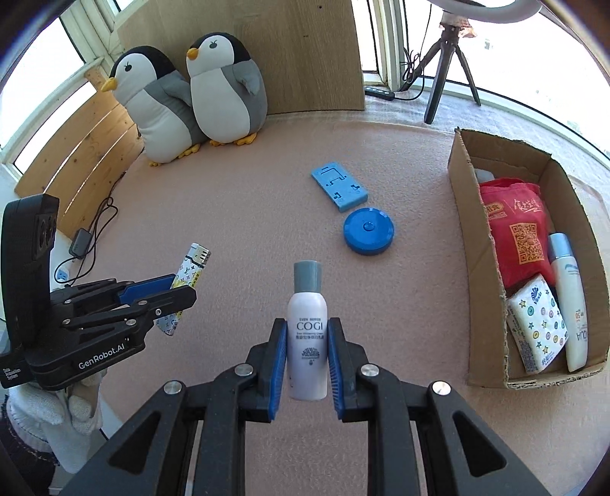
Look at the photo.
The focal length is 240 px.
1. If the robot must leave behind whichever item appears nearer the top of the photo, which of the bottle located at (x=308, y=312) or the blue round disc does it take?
The bottle.
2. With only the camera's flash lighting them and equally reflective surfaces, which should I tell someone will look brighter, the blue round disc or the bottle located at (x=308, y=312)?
The bottle.
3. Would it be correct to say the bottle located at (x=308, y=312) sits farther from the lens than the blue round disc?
No.
